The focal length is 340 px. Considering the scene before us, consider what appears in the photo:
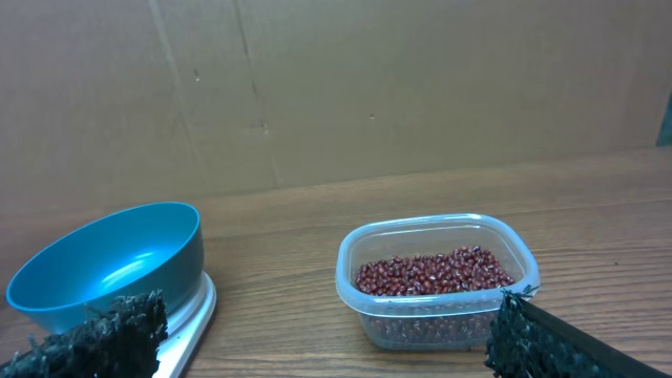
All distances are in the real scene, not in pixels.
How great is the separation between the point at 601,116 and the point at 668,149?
120 mm

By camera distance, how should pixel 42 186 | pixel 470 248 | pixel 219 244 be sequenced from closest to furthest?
1. pixel 470 248
2. pixel 219 244
3. pixel 42 186

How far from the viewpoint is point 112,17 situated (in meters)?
0.554

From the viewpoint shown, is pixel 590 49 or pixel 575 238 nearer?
pixel 575 238

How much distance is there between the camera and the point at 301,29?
54.0 centimetres

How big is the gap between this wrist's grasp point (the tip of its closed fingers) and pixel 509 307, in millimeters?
47

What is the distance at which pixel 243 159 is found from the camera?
2.092ft

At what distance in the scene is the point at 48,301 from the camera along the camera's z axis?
32.2 centimetres

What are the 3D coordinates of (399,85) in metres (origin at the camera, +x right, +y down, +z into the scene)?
(0.109, -0.168, 0.562)

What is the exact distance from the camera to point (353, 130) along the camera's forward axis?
0.599 metres

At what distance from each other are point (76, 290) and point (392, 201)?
1.365 feet

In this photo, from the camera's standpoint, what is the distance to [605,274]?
334mm

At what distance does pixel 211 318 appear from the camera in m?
0.364

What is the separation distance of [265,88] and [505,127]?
41.5 cm

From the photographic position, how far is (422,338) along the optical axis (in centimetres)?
27.3

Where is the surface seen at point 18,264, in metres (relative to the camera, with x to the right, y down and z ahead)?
(-0.507, 0.124, 0.543)

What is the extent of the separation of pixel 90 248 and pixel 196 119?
305 mm

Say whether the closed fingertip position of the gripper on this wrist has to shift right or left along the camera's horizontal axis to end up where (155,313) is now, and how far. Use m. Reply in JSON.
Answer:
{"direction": "left", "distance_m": 0.047}

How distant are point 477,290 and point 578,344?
223 mm

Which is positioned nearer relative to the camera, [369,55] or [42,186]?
[369,55]

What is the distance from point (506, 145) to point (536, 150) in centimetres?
5.2

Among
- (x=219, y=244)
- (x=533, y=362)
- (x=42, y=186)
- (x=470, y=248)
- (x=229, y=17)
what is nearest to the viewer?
(x=533, y=362)

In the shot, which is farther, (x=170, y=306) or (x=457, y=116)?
(x=457, y=116)

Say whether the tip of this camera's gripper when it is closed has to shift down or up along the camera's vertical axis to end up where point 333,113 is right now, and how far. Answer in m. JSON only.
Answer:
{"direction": "up", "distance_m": 0.161}

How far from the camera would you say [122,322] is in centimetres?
7.6

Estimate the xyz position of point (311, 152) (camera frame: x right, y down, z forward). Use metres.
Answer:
(-0.040, -0.063, 0.622)

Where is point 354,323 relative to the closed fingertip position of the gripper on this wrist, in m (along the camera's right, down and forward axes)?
(0.021, 0.097, 0.234)
